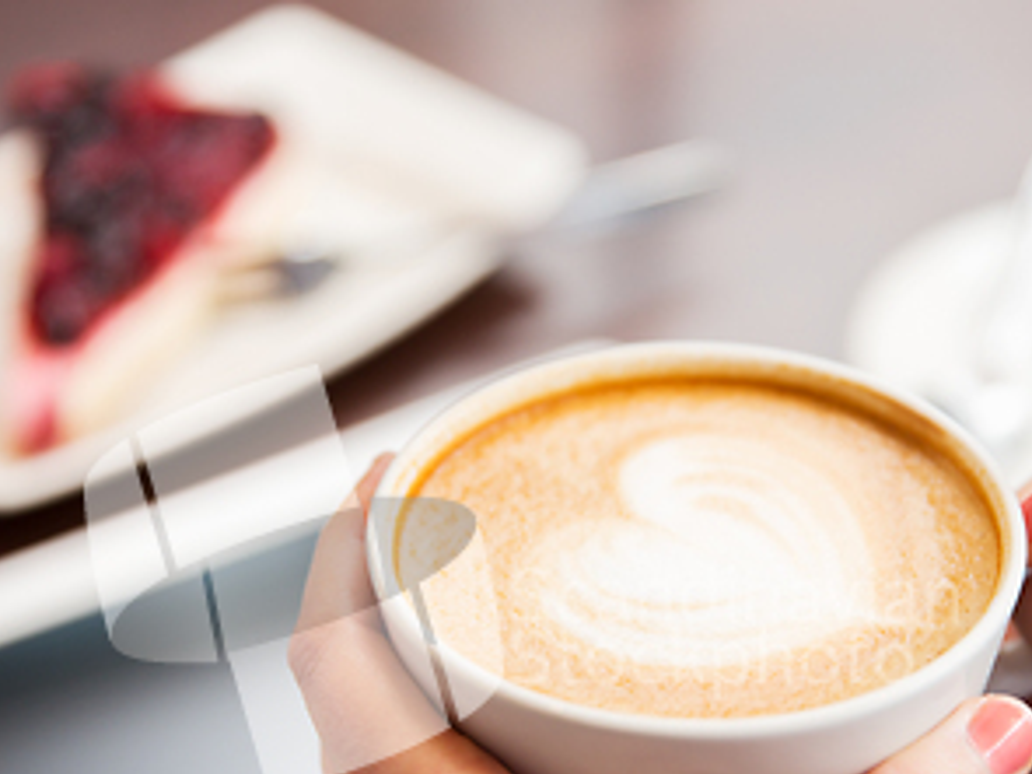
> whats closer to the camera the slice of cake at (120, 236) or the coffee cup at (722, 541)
coffee cup
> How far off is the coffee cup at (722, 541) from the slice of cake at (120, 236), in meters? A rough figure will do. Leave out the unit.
0.23
